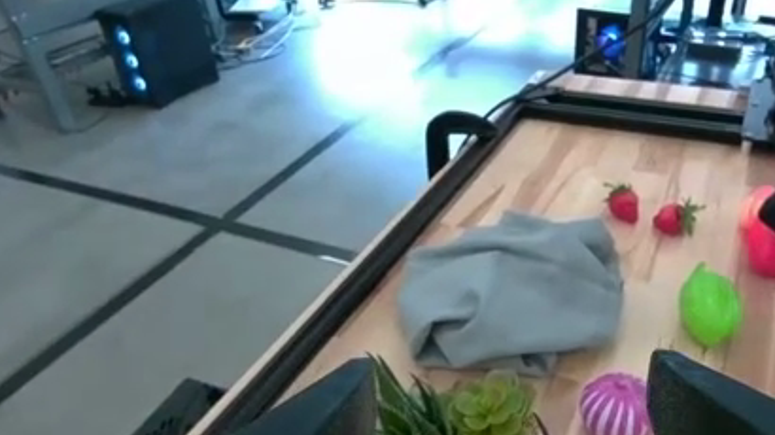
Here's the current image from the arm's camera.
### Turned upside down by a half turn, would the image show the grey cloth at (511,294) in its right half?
No

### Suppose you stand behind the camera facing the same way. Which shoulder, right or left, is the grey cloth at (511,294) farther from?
Left

